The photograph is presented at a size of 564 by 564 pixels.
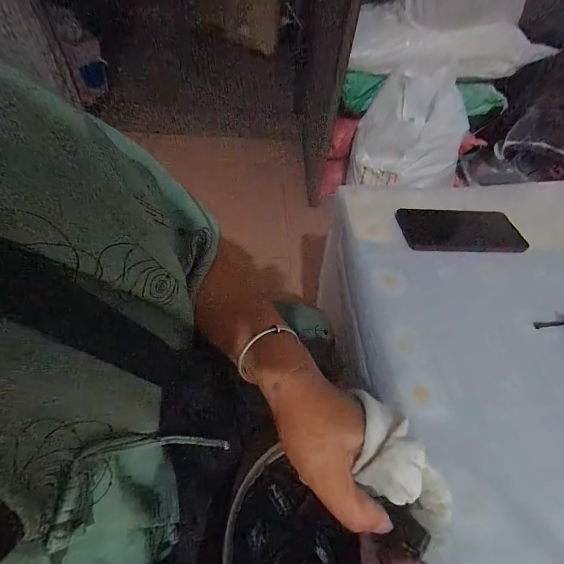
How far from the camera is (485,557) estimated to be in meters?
0.216

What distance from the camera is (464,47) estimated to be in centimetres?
100.0

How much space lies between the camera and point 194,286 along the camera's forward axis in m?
0.274

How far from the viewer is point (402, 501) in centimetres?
17.2

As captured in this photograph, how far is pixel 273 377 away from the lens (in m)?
0.229

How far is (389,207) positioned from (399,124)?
0.701 meters

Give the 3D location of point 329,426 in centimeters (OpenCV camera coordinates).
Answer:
(3.1, 9.4, 20.3)

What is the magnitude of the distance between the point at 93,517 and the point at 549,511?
326 mm

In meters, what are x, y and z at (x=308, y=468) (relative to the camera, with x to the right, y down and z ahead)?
(0.017, 0.122, 0.204)

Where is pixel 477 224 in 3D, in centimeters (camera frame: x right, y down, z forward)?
(28.2, -8.2, 44.8)

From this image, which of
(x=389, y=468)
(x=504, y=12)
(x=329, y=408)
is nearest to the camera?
(x=389, y=468)

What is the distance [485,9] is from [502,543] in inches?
51.96

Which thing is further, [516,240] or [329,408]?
[516,240]

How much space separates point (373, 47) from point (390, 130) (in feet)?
0.878

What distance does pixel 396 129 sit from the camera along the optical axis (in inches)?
39.65

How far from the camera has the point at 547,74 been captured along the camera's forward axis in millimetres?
1010

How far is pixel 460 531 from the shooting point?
8.79 inches

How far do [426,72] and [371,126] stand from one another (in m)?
0.224

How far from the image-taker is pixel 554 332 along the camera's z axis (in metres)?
0.348

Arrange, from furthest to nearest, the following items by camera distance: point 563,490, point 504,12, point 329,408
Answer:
point 504,12 → point 563,490 → point 329,408

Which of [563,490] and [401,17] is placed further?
[401,17]

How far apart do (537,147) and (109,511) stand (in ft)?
5.234

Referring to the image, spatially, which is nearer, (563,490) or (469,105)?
(563,490)
